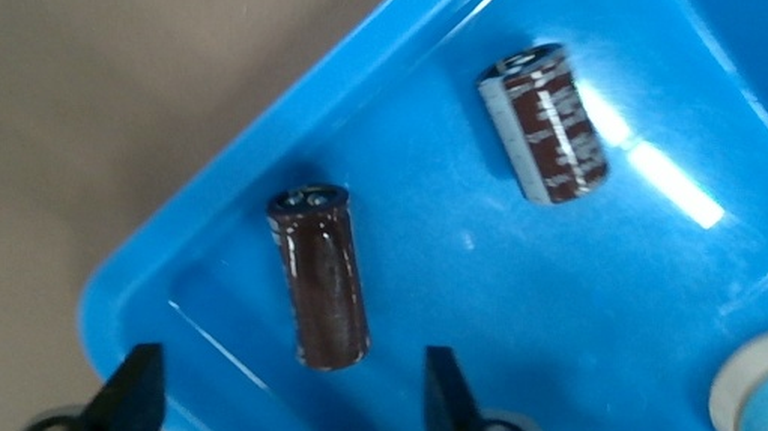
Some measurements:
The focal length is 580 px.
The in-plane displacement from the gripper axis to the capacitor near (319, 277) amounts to 1 centimeter to the right and 2 centimeters up.
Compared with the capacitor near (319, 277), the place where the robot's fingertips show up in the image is lower.
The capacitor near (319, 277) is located 4 centimeters from the end effector's fingertips.
